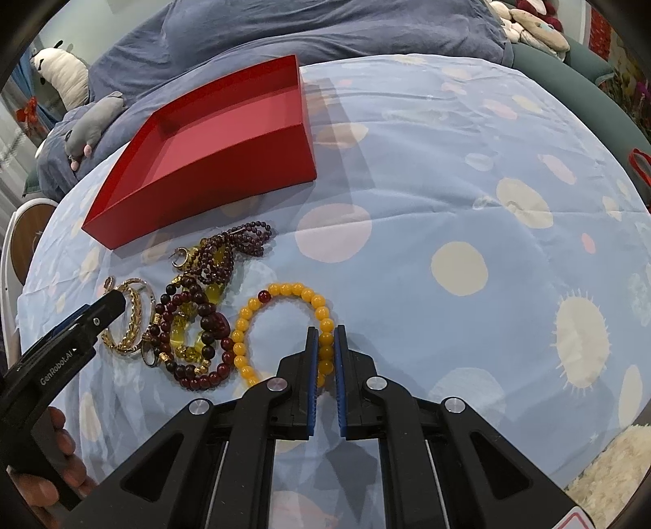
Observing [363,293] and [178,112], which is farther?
[178,112]

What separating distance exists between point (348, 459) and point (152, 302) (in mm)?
171

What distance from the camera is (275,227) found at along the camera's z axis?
0.168 metres

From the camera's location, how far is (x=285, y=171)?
16.8 centimetres

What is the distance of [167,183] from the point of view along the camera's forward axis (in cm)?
15.1

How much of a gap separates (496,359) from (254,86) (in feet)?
1.326

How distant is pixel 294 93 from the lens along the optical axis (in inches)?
10.52

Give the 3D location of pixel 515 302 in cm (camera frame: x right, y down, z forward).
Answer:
(10.9, 1.6, 11.5)

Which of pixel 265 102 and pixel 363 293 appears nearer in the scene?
pixel 363 293

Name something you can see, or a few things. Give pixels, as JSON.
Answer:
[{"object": "yellow bead bracelet", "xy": [284, 290]}, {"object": "round wooden stool", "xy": [29, 236]}]

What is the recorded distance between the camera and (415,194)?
15.9 centimetres

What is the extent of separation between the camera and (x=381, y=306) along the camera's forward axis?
0.431ft

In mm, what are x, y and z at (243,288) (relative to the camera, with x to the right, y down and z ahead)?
(-52, 9, 151)

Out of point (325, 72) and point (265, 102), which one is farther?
point (325, 72)

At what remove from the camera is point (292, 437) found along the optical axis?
0.207 feet

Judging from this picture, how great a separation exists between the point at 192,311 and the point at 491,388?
0.608ft

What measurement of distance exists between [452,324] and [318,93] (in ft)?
0.970

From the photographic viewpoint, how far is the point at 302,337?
131mm
